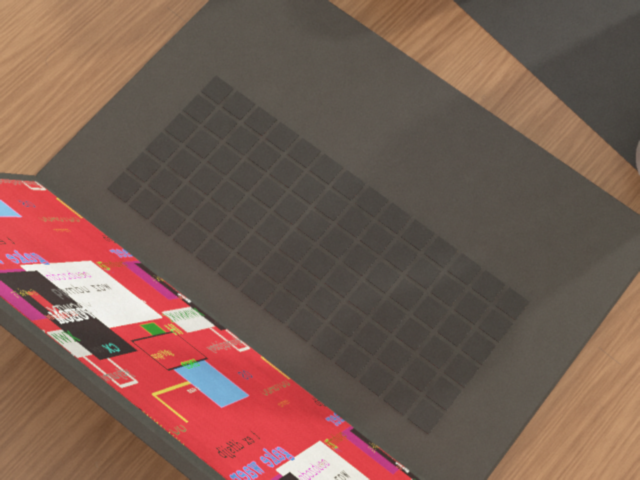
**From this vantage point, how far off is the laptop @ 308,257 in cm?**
78.6

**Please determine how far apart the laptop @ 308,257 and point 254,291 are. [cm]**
4.2

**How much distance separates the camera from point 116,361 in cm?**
59.4

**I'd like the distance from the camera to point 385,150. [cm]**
81.9

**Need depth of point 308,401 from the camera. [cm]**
72.8

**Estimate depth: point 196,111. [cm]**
82.4

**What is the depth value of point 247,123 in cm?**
82.2

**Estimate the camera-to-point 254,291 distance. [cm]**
77.5

